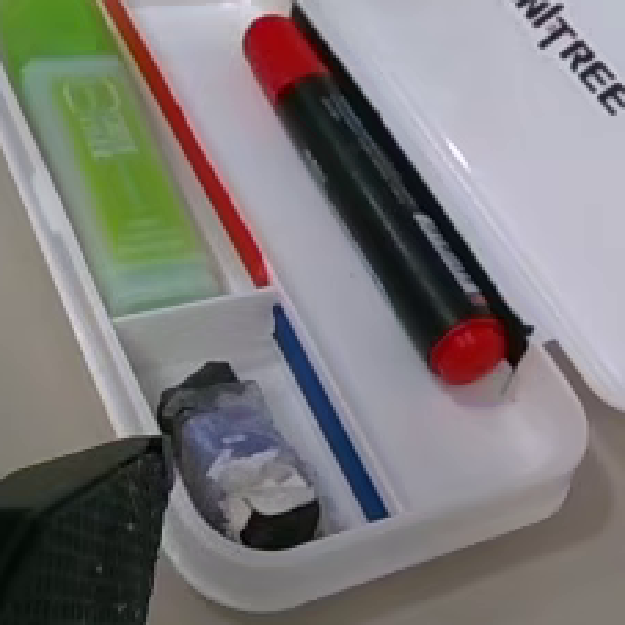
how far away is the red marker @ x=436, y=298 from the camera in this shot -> Roughly 234 millimeters from the viewpoint.
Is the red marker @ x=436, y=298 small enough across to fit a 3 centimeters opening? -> yes
